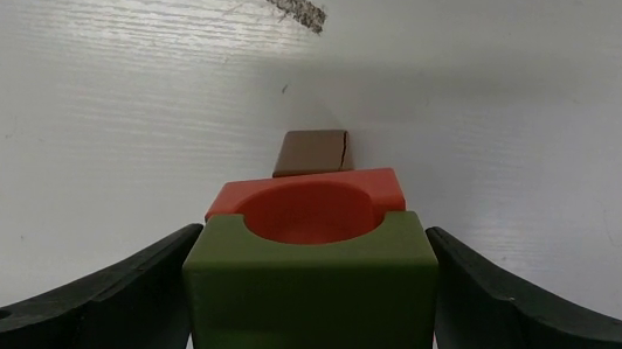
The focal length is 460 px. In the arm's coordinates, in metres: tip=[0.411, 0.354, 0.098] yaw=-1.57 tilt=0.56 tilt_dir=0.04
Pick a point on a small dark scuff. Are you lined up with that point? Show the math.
Small dark scuff: pixel (295, 6)
Spot straight below the gripper: (312, 236)
Error right in the image ≈ -0.013 m
Error up in the image ≈ 0.075 m
Image right, in the arm's axes = (cos(yaw), sin(yaw)) = (cos(-1.57), sin(-1.57)) = (0.001, -1.000)
Image up, in the arm's axes = (-sin(yaw), cos(yaw)) = (1.000, 0.001)
Move = error right × image right + error up × image up = -0.013 × (0.001, -1.000) + 0.075 × (1.000, 0.001) = (0.075, 0.013) m
Goal = tip + move = (0.411, 0.354) + (0.075, 0.013) = (0.486, 0.367) m
Distance to move = √(0.075² + 0.013²) = 0.076 m
Lined up (within 0.02 m)? 0.076 ≥ 0.02, so no
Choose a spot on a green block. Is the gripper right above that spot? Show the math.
Green block: pixel (345, 302)
Spot straight below the gripper: (312, 236)
Error right in the image ≈ 0.010 m
Error up in the image ≈ 0.003 m
Image right, in the arm's axes = (cos(yaw), sin(yaw)) = (cos(-1.57), sin(-1.57)) = (0.001, -1.000)
Image up, in the arm's axes = (-sin(yaw), cos(yaw)) = (1.000, 0.001)
Move = error right × image right + error up × image up = 0.010 × (0.001, -1.000) + 0.003 × (1.000, 0.001) = (0.003, -0.010) m
Goal = tip + move = (0.411, 0.354) + (0.003, -0.010) = (0.414, 0.344) m
Distance to move = √(0.003² + (-0.010)²) = 0.010 m
Lined up (within 0.02 m)? 0.010 < 0.02, so yes
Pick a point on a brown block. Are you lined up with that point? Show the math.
Brown block: pixel (309, 152)
Spot straight below the gripper: (312, 236)
Error right in the image ≈ -0.004 m
Error up in the image ≈ 0.018 m
Image right, in the arm's axes = (cos(yaw), sin(yaw)) = (cos(-1.57), sin(-1.57)) = (0.001, -1.000)
Image up, in the arm's axes = (-sin(yaw), cos(yaw)) = (1.000, 0.001)
Move = error right × image right + error up × image up = -0.004 × (0.001, -1.000) + 0.018 × (1.000, 0.001) = (0.018, 0.004) m
Goal = tip + move = (0.411, 0.354) + (0.018, 0.004) = (0.429, 0.358) m
Distance to move = √(0.018² + 0.004²) = 0.018 m
Lined up (within 0.02 m)? 0.018 < 0.02, so yes
